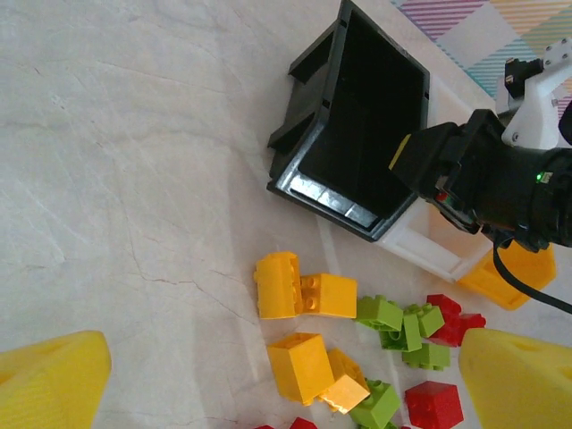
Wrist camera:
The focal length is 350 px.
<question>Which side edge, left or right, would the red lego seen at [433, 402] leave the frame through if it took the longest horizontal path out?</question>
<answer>Left</answer>
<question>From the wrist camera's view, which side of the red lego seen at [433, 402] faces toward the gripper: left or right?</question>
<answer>Left</answer>
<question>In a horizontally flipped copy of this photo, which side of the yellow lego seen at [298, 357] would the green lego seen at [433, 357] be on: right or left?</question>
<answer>Left</answer>
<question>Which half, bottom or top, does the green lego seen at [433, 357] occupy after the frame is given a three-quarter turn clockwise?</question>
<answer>Top</answer>
